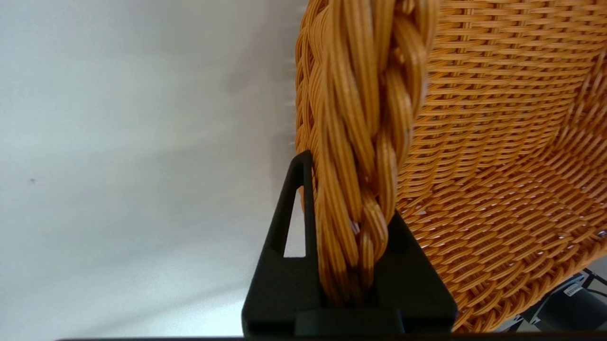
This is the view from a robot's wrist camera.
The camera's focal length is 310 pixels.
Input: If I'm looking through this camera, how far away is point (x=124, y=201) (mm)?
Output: 142 millimetres or so.
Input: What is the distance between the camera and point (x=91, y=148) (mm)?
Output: Maybe 126 millimetres.
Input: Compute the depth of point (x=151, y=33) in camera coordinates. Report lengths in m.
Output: Around 0.115 metres.
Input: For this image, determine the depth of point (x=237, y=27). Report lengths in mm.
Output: I'd estimate 127 millimetres.
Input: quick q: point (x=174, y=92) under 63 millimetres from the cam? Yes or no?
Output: no
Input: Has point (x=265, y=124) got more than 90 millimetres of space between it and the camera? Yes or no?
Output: yes
